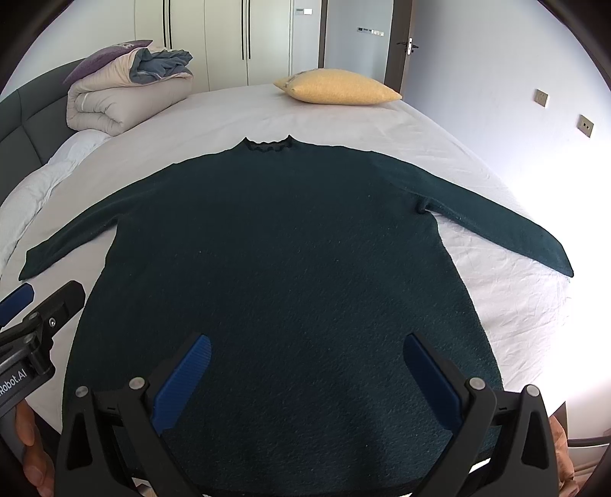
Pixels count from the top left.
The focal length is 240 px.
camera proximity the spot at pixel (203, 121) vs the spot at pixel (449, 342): The spot at pixel (449, 342)
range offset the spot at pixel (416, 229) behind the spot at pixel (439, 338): 9.2 cm
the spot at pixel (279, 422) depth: 14.9 cm
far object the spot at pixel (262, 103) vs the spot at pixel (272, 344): The spot at pixel (262, 103)
